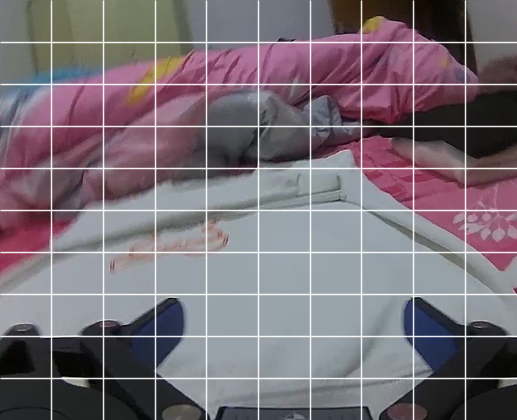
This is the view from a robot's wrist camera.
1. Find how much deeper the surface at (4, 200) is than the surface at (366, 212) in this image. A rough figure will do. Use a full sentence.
The difference in camera distance, the surface at (4, 200) minus the surface at (366, 212), is 27 cm.
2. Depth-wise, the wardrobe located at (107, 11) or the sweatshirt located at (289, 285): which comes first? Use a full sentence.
Depth-wise, of the wardrobe located at (107, 11) and the sweatshirt located at (289, 285), the nearer is the sweatshirt.
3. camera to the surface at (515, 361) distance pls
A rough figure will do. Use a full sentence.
The camera is separated from the surface at (515, 361) by 7 cm.
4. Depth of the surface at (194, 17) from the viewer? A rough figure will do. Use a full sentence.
The z-distance from the camera to the surface at (194, 17) is 253 cm.
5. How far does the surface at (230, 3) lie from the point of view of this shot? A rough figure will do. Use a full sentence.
In camera coordinates, the surface at (230, 3) has a depth of 249 cm.
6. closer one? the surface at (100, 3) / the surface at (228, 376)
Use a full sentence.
Looking at the surface at (100, 3) and the surface at (228, 376), what sits nearer the lens is the surface at (228, 376).
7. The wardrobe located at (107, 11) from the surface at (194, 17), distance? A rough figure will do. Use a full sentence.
The actual distance between the wardrobe located at (107, 11) and the surface at (194, 17) is close to 67 cm.
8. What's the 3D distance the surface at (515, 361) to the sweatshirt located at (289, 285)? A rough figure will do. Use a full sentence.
The distance separating the surface at (515, 361) and the sweatshirt located at (289, 285) is roughly 21 cm.
